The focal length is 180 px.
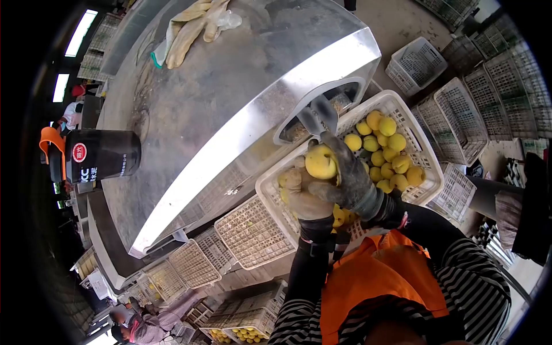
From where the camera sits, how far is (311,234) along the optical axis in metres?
0.337

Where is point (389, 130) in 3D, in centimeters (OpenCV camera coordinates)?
(33.0, -16.1, 52.2)

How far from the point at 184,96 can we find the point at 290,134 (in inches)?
10.43

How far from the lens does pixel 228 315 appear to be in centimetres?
136.8

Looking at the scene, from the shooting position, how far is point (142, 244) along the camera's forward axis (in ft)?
1.096

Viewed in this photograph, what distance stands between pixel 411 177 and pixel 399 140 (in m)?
0.158

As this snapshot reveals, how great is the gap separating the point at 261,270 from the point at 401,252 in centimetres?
151.5

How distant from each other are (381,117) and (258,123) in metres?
0.494

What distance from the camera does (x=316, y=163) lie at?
0.990ft

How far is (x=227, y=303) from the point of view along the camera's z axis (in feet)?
5.393

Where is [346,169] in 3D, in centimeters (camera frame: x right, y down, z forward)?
(8.7, -1.4, 27.8)

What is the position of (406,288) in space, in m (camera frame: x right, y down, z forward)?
(0.151, 0.146, 0.163)

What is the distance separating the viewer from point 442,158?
1.048 metres

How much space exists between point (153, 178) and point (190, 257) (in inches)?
40.81

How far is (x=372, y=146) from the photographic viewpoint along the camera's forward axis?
2.105 feet

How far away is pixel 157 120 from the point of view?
0.249 meters

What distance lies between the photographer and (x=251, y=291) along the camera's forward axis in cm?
189.8
